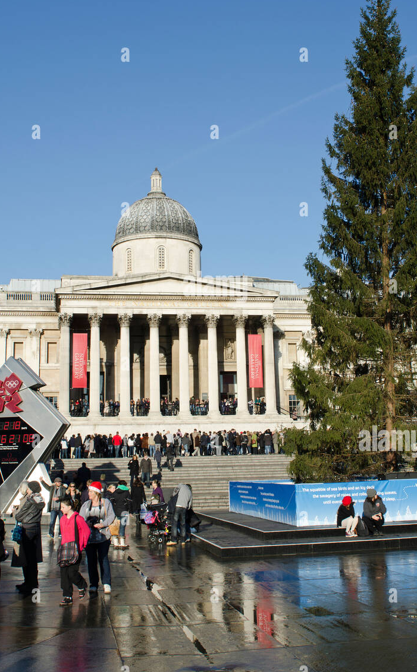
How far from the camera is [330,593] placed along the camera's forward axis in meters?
11.4

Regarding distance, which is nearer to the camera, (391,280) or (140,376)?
(391,280)

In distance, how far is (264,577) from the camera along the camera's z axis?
1324 cm

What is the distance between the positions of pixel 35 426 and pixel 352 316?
10.9 meters

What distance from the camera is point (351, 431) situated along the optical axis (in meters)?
20.8

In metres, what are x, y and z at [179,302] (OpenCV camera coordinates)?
(-1.90, -2.21, 47.35)

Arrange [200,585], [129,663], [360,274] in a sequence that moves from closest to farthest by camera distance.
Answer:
[129,663], [200,585], [360,274]

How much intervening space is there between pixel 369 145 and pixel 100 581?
16.0 meters

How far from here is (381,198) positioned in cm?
2335

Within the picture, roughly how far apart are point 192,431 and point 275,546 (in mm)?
28662

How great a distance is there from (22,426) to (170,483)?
9353 mm

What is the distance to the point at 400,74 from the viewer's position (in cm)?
2339

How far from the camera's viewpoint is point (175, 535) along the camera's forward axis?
1859cm

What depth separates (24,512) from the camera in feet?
39.7

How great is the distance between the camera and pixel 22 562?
12.1 meters

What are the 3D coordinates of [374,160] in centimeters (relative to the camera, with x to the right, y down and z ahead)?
(535, -566, 2281)

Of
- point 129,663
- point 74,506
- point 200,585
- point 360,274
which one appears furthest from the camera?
point 360,274

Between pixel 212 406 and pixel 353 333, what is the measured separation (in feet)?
82.6

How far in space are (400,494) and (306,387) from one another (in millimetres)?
4461

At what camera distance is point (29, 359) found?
164 ft

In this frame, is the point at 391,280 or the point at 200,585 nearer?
the point at 200,585

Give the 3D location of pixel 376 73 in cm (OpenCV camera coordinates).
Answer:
(562, -876, 2354)

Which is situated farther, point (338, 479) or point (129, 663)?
point (338, 479)
